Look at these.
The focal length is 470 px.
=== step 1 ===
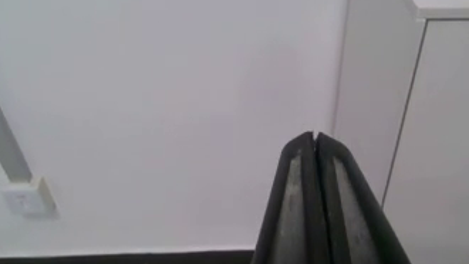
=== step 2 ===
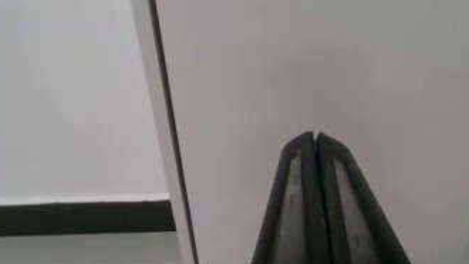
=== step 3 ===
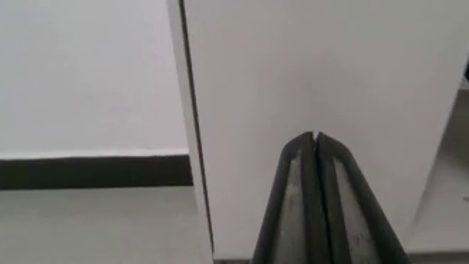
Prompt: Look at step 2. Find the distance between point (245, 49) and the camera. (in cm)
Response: Maybe 24.6 centimetres.

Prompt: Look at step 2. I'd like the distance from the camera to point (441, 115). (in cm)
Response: It's 27.9 centimetres away.

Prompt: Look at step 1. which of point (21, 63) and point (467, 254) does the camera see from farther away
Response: Farther: point (21, 63)

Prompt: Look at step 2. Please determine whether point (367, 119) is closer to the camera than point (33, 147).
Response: Yes

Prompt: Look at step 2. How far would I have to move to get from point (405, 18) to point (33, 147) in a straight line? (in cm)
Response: Estimated: 54.2 centimetres.

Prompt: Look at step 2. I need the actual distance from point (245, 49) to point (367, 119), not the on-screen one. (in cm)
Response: I'd say 9.0 centimetres.

